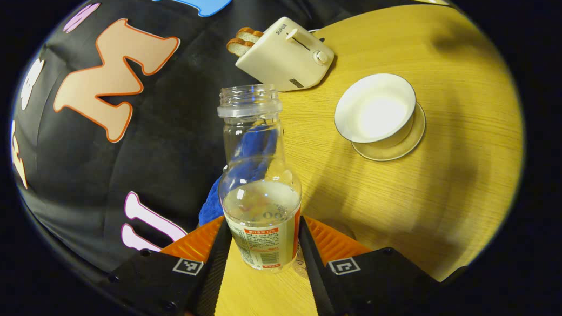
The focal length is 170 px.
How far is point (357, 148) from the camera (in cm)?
18.2
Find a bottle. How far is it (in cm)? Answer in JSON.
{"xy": [259, 188], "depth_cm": 9.4}
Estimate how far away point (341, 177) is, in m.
0.191
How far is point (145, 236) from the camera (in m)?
0.401
